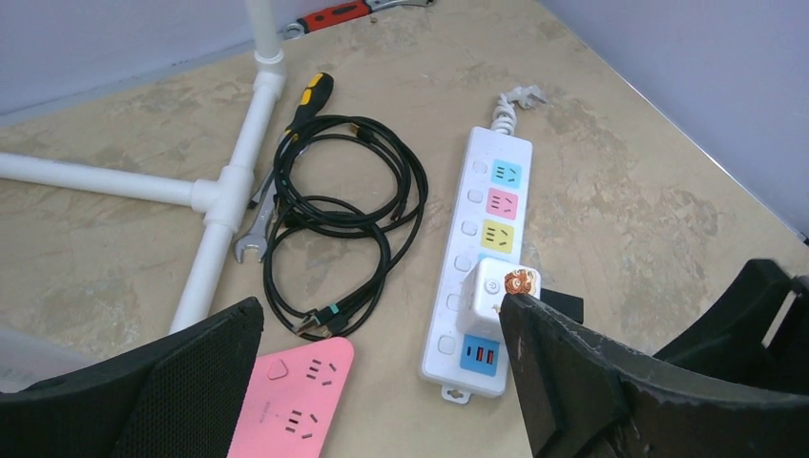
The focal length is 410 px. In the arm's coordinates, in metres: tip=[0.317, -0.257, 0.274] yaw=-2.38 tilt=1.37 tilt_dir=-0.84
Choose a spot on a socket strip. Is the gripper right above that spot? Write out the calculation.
Socket strip: at (487, 226)
Spot straight below the gripper: (361, 401)
Offset right in the image ≈ 0.120 m
Offset up in the image ≈ 0.171 m
Image right, in the arm's axes = (cos(yaw), sin(yaw)) = (cos(-2.38), sin(-2.38)) = (-0.724, -0.690)
Image up, in the arm's axes = (-sin(yaw), cos(yaw)) = (0.690, -0.724)
Move = offset right × image right + offset up × image up = 0.120 × (-0.724, -0.690) + 0.171 × (0.690, -0.724) = (0.031, -0.207) m
Goal = tip + move = (0.317, -0.257) + (0.031, -0.207) = (0.348, -0.464) m
Length of the move = √(0.031² + (-0.207)²) = 0.209 m
Lined up (within 0.02 m)? 0.209 ≥ 0.02, so no
